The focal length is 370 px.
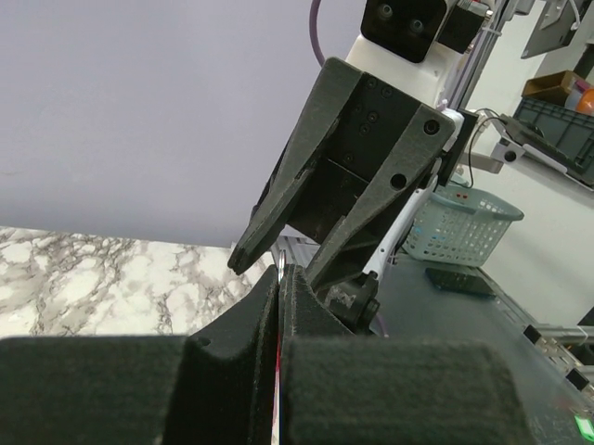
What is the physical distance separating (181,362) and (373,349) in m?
0.018

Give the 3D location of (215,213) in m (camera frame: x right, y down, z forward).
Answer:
(-0.175, -0.029, 0.754)

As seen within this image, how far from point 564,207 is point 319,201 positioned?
102.13 inches

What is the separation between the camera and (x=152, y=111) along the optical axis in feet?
2.055

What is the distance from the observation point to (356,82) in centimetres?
18.9

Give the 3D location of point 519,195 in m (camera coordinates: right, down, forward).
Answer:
(1.538, -0.227, 2.534)

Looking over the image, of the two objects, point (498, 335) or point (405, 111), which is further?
point (498, 335)

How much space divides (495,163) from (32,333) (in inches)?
35.48

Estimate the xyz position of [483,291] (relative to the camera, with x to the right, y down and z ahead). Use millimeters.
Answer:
(434, 153, 860)

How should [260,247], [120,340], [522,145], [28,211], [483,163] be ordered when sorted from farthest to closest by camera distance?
[483,163], [28,211], [522,145], [260,247], [120,340]

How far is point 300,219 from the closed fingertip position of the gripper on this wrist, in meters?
0.084

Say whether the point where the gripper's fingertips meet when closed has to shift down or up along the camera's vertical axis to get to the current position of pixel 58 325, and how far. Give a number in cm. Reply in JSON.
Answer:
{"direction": "down", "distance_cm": 11.2}

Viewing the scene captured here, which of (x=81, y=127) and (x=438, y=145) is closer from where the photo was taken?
(x=438, y=145)

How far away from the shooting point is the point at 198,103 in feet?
2.096

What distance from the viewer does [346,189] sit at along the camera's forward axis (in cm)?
21.6

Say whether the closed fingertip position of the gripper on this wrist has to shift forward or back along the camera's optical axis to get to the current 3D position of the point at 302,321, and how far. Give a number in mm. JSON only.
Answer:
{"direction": "back", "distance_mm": 63}

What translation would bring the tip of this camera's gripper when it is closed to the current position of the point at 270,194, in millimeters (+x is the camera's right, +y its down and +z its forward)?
(-7, -34, 27)

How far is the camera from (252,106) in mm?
664

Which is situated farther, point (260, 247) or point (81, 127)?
point (81, 127)

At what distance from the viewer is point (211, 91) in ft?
2.078

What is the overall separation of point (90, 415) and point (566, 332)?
38.38 inches

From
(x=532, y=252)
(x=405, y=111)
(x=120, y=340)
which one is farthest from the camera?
(x=532, y=252)

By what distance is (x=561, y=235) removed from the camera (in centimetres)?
223.2

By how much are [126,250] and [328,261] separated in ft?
1.907

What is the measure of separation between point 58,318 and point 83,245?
178 mm

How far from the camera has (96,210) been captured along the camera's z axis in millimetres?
687

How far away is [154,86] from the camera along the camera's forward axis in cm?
60.8
